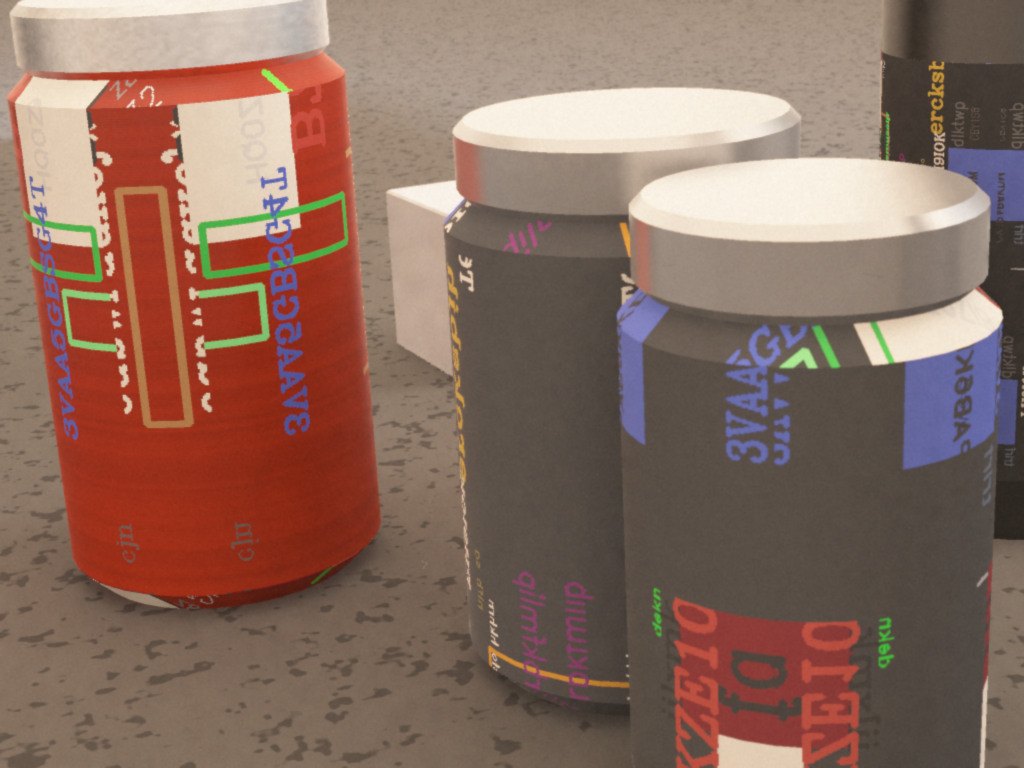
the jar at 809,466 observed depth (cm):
24
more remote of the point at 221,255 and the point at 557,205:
point at 221,255
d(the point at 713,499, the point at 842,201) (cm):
5
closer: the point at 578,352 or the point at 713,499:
point at 713,499
